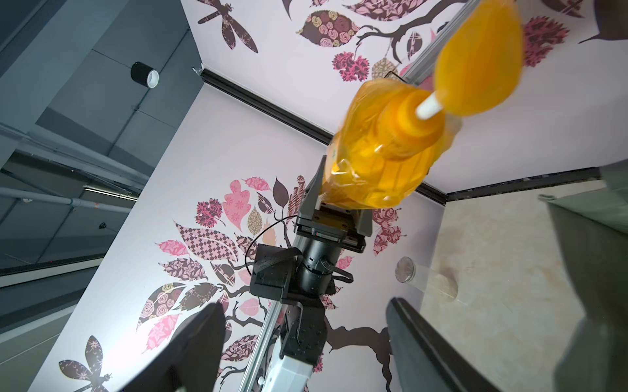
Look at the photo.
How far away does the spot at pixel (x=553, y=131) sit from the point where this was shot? Roughly 433 millimetres.
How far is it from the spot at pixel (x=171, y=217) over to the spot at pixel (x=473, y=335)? 850 millimetres or so.
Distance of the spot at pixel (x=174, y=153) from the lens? Around 684 millimetres.
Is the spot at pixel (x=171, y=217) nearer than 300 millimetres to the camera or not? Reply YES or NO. NO
